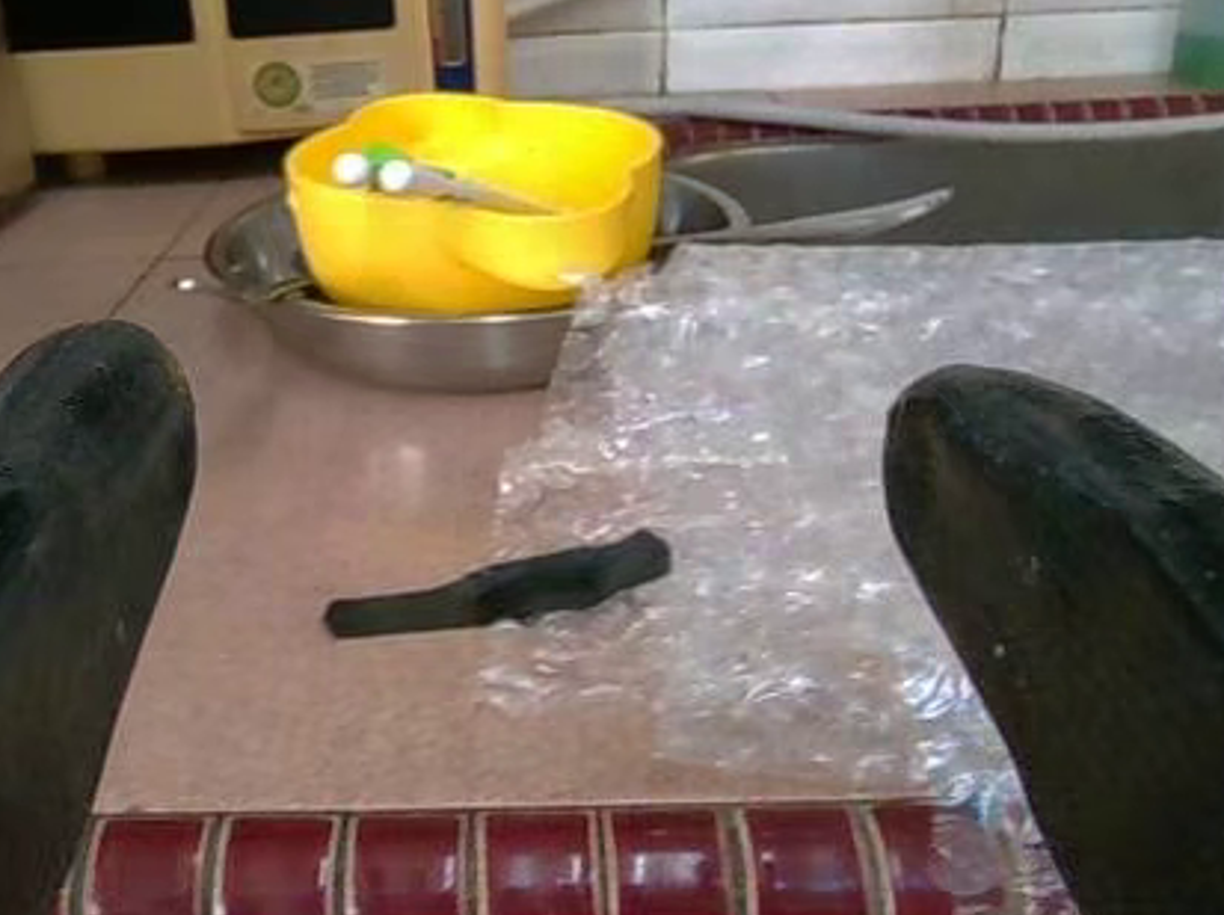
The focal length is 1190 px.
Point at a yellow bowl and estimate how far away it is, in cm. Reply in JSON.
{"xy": [380, 250], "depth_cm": 30.3}
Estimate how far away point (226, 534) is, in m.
0.266
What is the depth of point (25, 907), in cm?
7.3
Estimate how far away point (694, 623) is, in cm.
20.7
